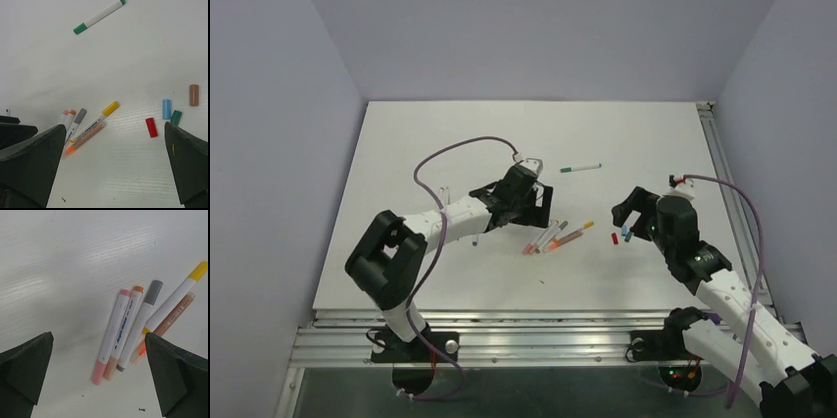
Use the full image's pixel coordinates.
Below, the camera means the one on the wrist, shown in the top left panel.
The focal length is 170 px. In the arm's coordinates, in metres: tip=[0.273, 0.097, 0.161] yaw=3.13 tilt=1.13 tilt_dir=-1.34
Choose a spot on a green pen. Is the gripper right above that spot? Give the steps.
Green pen: pixel (98, 16)
Spot straight below the gripper: (156, 132)
Gap right in the image ≈ -0.101 m
Gap up in the image ≈ 0.233 m
Image right, in the arm's axes = (cos(yaw), sin(yaw)) = (cos(3.13), sin(3.13)) = (-1.000, 0.012)
Image up, in the arm's axes = (-sin(yaw), cos(yaw)) = (-0.012, -1.000)
Move = gap right × image right + gap up × image up = -0.101 × (-1.000, 0.012) + 0.233 × (-0.012, -1.000) = (0.098, -0.234) m
Target = tip + move = (0.273, 0.097) + (0.098, -0.234) = (0.371, -0.137) m
Length of the move = √(0.098² + (-0.234)²) = 0.254 m
Lined up (within 0.02 m)? 0.254 ≥ 0.02, so no
